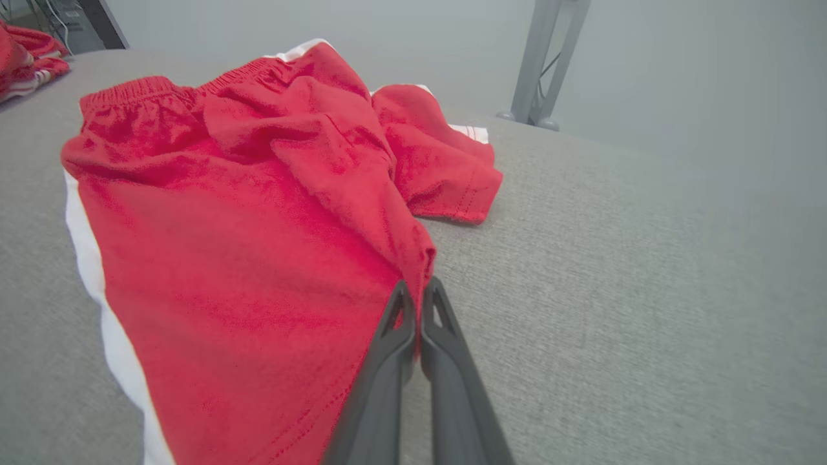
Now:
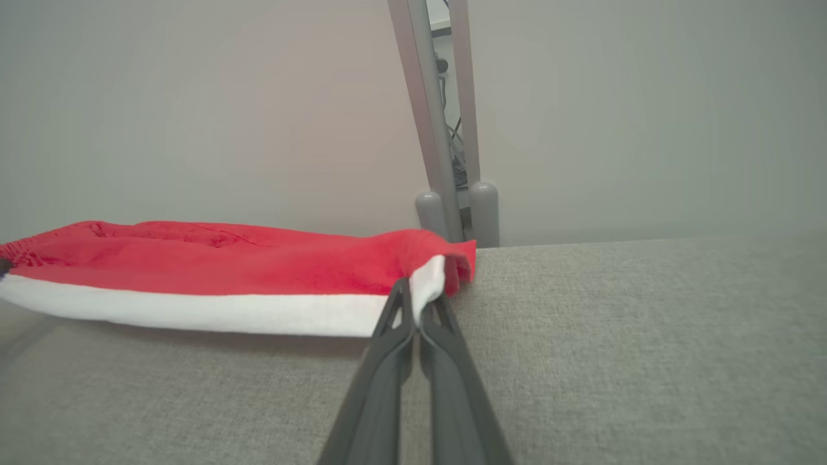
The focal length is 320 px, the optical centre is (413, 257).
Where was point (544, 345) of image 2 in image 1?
[562, 138]
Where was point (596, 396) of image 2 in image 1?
[579, 154]
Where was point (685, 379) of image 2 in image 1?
[618, 159]
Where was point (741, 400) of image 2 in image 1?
[637, 168]
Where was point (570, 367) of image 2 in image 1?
[571, 146]
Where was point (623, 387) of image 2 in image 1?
[591, 155]
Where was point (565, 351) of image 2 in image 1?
[571, 141]
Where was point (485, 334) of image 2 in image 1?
[534, 130]
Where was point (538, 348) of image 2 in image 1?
[559, 138]
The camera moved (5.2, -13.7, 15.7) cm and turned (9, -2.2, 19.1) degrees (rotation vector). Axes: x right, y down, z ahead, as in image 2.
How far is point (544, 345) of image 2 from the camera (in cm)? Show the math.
Same point in image 1: (562, 138)
Lens distortion: small
Without the rotation = (562, 138) rotated by (-9, 2.2, -19.1) degrees = (531, 149)
Disparity in y = 149 - 345 = -196 px
Pixels from centre = 149 - 257 = -108 px
Depth = (focal length * move down - pixels from centre * move ahead) / disparity = (320 * (-13.7) - (-108) * 15.7) / (-196) = (-4384 - (-1695.6)) / (-196) = -2688.4 / (-196) = 13.7 cm
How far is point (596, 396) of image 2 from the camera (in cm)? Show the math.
Same point in image 1: (579, 154)
Lens distortion: small
Without the rotation = (579, 154) rotated by (-9, 2.2, -19.1) degrees = (552, 157)
Disparity in y = 157 - 396 = -239 px
Pixels from centre = 157 - 257 = -100 px
Depth = (focal length * move down - pixels from centre * move ahead) / disparity = (320 * (-13.7) - (-100) * 15.7) / (-239) = (-4384 - (-1570)) / (-239) = -2814 / (-239) = 11.8 cm
